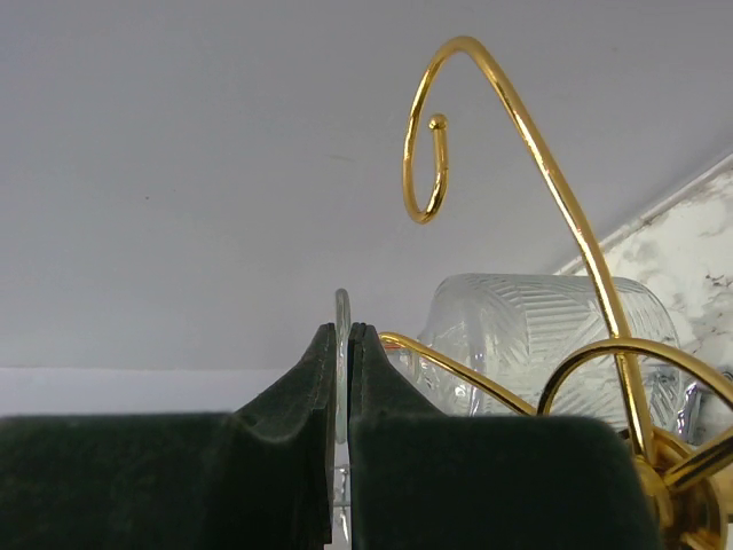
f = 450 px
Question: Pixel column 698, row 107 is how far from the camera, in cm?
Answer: 35.0 centimeters

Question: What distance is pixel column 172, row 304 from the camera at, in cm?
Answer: 64.1 centimeters

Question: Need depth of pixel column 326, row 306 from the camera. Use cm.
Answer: 68.6 centimeters

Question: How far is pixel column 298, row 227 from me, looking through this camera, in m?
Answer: 0.490 meters

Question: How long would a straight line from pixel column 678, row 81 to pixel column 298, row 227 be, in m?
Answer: 0.358 meters

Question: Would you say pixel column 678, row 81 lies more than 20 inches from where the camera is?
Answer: Nope

